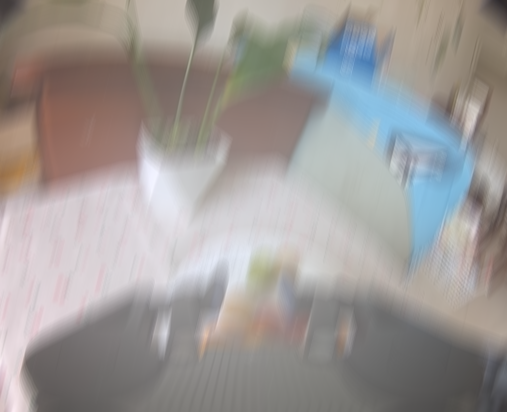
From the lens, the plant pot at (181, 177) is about 235 millimeters away.
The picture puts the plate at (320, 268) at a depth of 259 millimeters.
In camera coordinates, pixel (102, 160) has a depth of 251 millimeters.
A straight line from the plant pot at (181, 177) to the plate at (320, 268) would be 183 millimeters long.
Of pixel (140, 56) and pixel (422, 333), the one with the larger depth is pixel (140, 56).
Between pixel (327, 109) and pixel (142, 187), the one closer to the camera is pixel (142, 187).
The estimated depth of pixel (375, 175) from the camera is 358 millimeters.
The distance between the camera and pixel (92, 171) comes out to 252 millimeters.
